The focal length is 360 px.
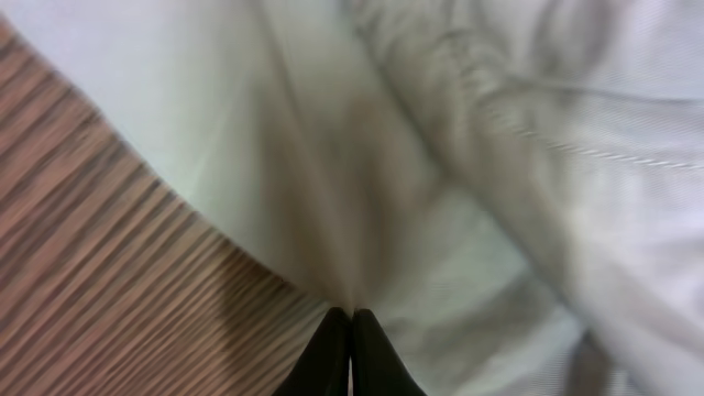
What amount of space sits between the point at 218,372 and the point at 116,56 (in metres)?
0.09

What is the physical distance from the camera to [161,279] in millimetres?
102

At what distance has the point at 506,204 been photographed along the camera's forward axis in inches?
3.94

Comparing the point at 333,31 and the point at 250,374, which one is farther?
the point at 250,374

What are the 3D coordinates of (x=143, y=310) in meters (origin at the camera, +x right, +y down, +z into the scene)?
(-0.060, 0.034, 0.104)

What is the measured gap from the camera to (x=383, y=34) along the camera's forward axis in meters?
0.09

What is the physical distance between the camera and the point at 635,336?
112mm

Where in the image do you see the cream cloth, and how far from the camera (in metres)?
(494, 165), 0.097 metres

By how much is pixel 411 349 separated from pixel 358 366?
0.05 m

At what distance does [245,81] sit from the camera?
88mm

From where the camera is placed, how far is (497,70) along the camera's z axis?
0.09 meters

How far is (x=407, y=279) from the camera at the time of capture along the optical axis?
0.10m

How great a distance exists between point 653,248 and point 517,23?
0.08 m

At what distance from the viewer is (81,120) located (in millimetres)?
90

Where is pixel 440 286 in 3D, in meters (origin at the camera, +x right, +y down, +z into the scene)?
(0.027, 0.027, 0.106)
